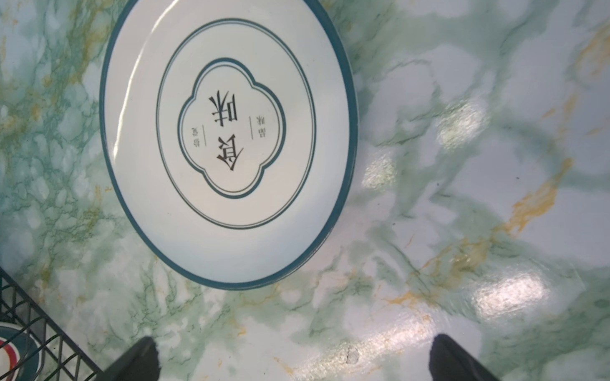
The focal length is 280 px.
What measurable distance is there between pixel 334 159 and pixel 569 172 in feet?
0.337

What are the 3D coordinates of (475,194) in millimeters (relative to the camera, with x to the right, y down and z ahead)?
(84, 2, 142)

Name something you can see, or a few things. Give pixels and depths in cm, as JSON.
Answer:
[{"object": "marble table", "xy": [520, 165], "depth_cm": 13.4}, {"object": "teal-rimmed plate", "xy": [230, 121], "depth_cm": 17.3}]

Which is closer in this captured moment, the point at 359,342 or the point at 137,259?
the point at 359,342

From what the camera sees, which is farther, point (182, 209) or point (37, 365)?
point (37, 365)

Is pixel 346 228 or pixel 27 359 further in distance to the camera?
pixel 27 359

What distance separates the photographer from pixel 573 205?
0.426ft

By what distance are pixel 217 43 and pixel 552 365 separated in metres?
0.237

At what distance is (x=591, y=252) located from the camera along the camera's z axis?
0.427 feet

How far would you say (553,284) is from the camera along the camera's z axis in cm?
13.7

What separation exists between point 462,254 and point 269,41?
14.7 cm

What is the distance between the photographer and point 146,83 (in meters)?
0.177

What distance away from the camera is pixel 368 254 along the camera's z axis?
16.6 cm

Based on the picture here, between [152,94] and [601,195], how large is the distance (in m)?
0.241

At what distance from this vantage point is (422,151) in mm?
147

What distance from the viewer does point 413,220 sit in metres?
0.154

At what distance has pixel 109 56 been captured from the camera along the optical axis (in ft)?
0.580

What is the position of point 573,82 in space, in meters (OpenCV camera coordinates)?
(0.113, -0.043, 0.123)
